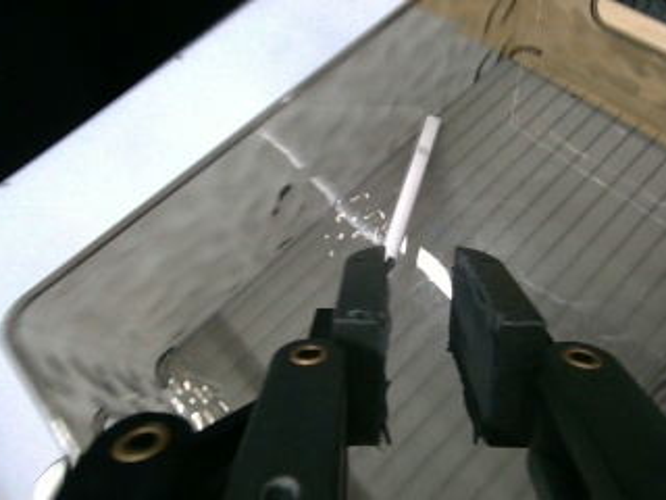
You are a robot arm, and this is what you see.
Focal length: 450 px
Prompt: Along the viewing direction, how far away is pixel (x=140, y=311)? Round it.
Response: Roughly 7 in.

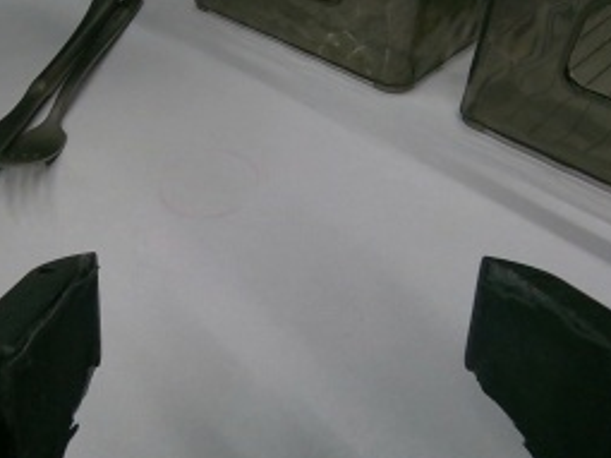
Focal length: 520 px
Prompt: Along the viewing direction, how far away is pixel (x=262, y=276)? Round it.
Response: Roughly 7 in.

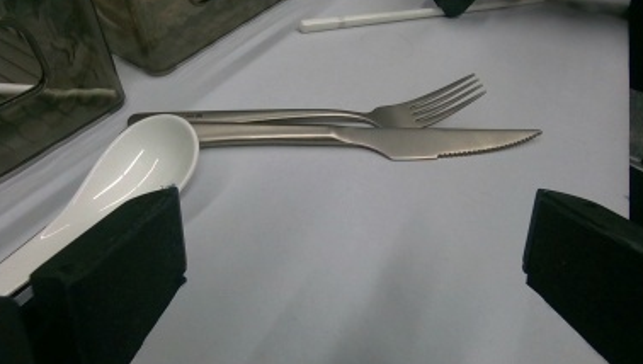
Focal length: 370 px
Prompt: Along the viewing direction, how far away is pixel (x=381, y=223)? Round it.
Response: Roughly 7 in.

